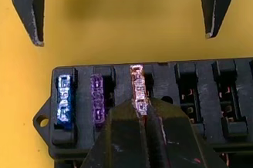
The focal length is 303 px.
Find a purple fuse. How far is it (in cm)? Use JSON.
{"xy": [97, 102], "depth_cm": 11.5}
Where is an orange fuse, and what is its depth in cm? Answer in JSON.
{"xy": [136, 84], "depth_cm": 11.2}
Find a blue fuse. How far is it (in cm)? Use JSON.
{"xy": [65, 106], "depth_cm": 11.3}
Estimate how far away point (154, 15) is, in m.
0.159
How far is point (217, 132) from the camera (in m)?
0.113
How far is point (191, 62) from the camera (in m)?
0.120
